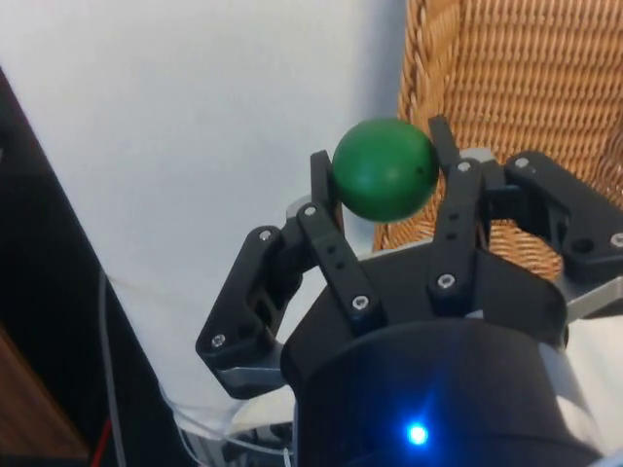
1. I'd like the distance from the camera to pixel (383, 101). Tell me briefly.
17.1in from the camera.
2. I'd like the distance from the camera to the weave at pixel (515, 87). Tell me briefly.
15.9in from the camera.
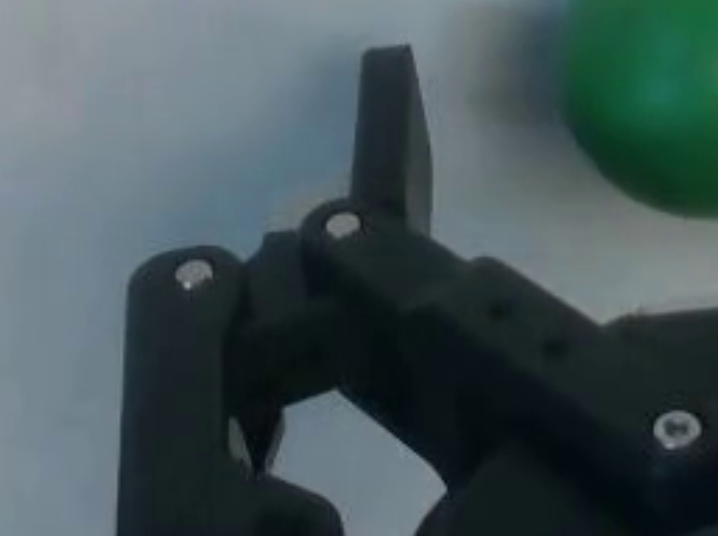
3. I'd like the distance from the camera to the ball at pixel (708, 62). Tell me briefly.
8.7in from the camera.
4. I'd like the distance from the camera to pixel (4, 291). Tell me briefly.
11.9in from the camera.
